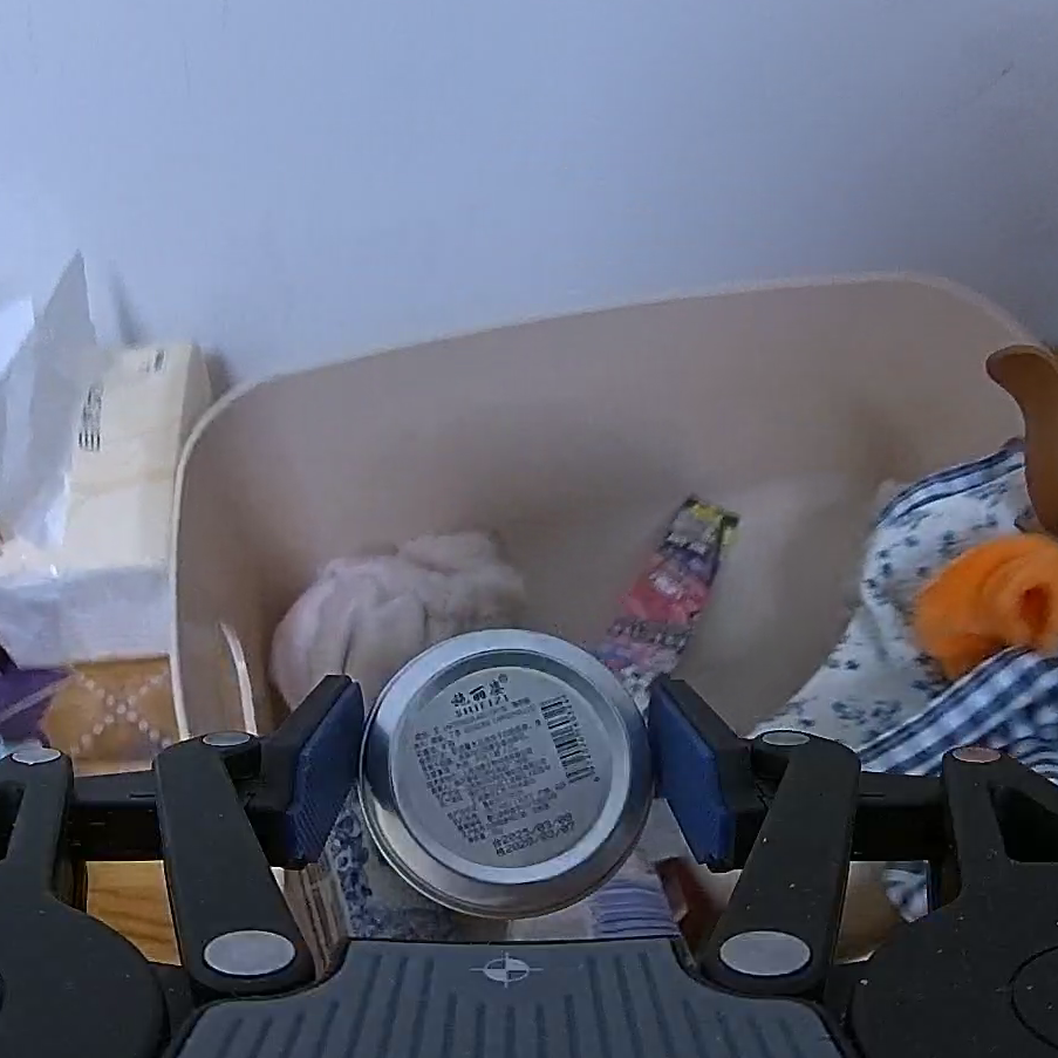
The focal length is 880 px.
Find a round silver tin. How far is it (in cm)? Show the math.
Pixel: (507, 771)
Edge pixels: (361, 787), (649, 758)
Size in pixels = sqrt((649 - 361)^2 + (787 - 758)^2) = 289 px
Actual size: about 4.3 cm
Distance = focal length * actual size / size in pixels = 880 * 4.3 / 289 = 13.1 cm
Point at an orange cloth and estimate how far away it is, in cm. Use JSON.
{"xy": [1008, 600], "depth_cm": 16.9}
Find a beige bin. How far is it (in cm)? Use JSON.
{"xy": [391, 393], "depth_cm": 28.0}
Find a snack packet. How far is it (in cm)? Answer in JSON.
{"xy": [673, 575], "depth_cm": 32.3}
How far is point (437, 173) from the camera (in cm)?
34.2
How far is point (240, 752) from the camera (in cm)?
10.3
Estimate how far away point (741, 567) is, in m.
0.363
